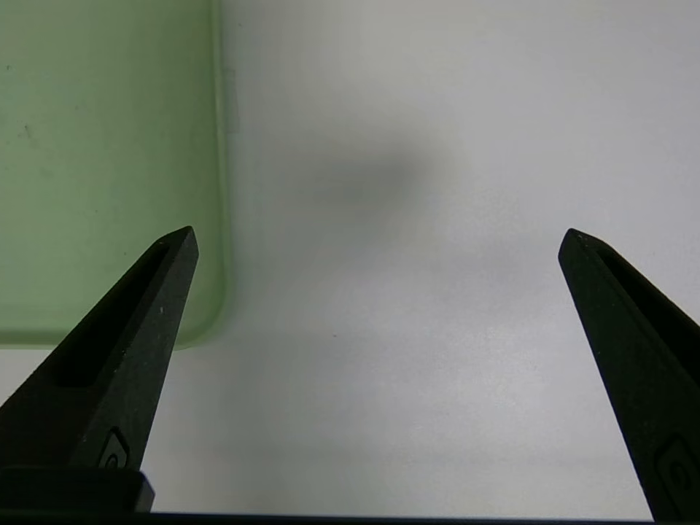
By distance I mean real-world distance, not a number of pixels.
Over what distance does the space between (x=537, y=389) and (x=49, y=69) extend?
11.83 inches

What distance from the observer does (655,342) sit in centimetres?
8.8

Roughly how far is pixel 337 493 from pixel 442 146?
0.624 feet

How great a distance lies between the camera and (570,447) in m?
0.25

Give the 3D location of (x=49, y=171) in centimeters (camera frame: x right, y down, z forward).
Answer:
(-15.9, -4.8, 24.5)

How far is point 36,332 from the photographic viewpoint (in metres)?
0.25

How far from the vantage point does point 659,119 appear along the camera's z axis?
0.770 ft

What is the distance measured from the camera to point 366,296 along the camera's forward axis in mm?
246

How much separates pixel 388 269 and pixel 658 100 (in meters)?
0.15

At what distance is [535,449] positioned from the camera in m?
0.25

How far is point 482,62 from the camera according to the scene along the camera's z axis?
23.6cm

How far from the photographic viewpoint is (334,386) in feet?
0.82

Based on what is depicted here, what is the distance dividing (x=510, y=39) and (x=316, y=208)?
0.13 m

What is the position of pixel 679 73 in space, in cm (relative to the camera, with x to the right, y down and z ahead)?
(15.9, -9.1, 23.3)

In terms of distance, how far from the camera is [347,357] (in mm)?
248

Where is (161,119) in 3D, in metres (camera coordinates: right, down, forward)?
(-0.097, -0.074, 0.241)

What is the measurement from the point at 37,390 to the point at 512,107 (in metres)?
0.23
